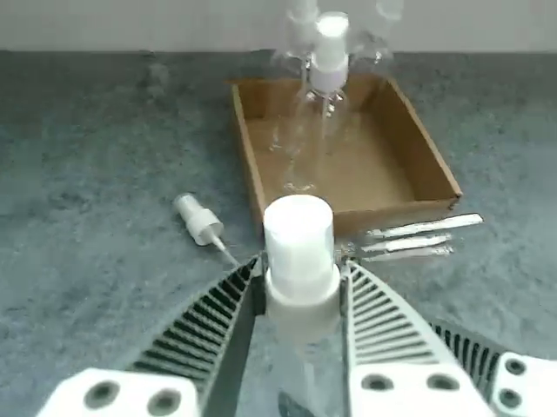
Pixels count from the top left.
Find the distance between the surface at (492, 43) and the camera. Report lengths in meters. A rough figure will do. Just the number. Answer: 0.49
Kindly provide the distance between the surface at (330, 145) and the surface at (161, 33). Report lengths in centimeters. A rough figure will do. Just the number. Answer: 22
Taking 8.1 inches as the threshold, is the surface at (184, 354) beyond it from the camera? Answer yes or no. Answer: no
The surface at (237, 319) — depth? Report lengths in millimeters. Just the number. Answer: 103
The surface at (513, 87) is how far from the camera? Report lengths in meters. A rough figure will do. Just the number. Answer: 0.45
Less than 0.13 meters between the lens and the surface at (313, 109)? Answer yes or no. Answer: no
